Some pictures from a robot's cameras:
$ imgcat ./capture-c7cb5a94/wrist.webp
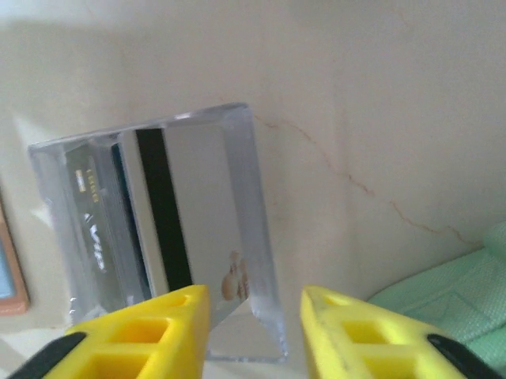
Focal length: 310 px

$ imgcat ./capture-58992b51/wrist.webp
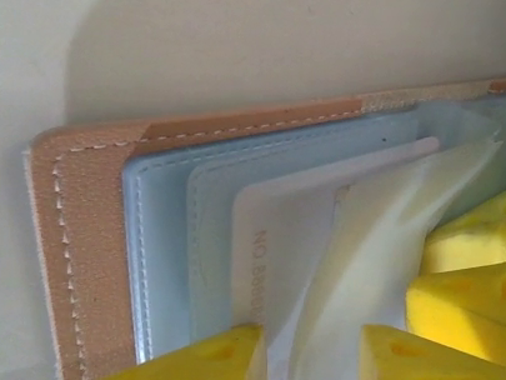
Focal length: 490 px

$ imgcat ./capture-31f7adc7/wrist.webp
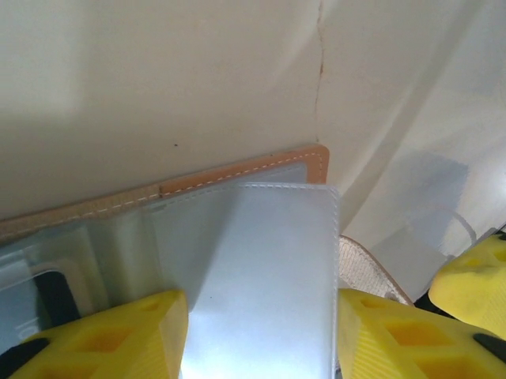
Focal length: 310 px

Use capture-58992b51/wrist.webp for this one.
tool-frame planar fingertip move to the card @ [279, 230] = Left by 0.01 meters and up by 0.02 meters.
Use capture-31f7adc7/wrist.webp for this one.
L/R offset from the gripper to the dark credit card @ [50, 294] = Left by 0.05 meters.
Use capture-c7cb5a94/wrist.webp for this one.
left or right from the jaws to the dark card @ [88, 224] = Left.
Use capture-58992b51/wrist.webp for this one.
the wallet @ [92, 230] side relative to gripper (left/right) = Left.
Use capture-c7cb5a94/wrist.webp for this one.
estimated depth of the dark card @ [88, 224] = 0.16 meters.
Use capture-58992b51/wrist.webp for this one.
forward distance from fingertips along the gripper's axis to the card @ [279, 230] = 0.01 meters.
